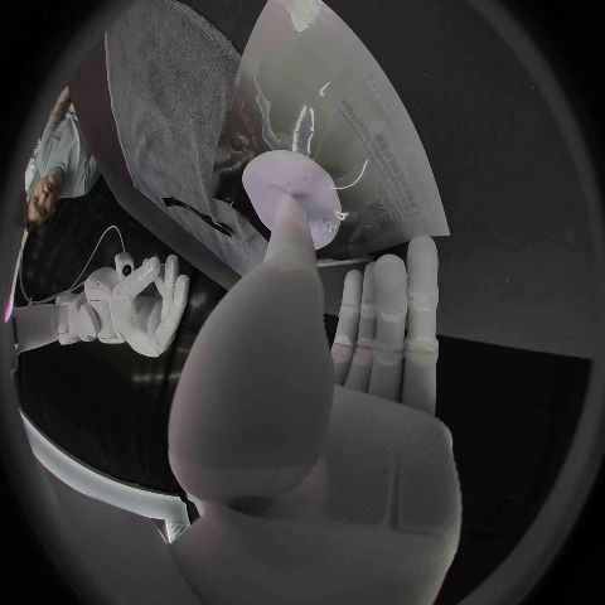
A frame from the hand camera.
The distance from point (349, 252) to the packet near (378, 140) is 88 millimeters.
From where the picture was taken, point (260, 121) is about 77 millimeters away.
From where the picture was taken, the packet near (378, 140) is about 64 millimeters away.
Relative to the camera, point (211, 138) sits at a depth of 95 millimeters.
In this image, the depth of point (363, 159) is roughly 76 millimeters.
Comparing point (270, 172) with point (373, 178), the nearer to the camera is point (373, 178).
